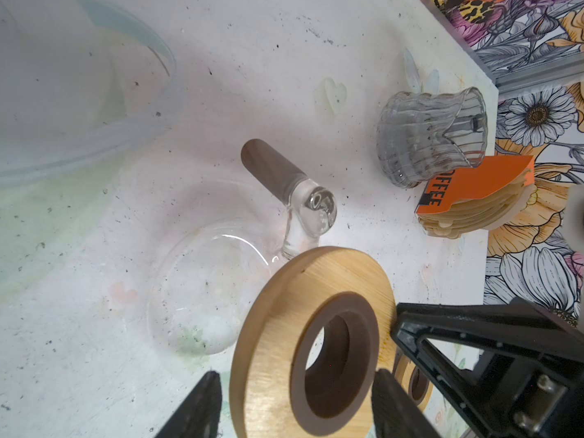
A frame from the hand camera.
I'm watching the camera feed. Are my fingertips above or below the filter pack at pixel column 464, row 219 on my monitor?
below
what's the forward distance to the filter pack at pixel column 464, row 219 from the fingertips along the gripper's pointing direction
around 30.0 centimeters
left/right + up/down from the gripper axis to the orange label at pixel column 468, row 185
right: 23.9 centimeters / down: 3.1 centimeters
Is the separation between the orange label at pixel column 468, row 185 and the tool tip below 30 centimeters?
no
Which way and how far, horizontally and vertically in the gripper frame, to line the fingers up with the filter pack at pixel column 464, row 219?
right: 24.5 centimeters / down: 7.8 centimeters
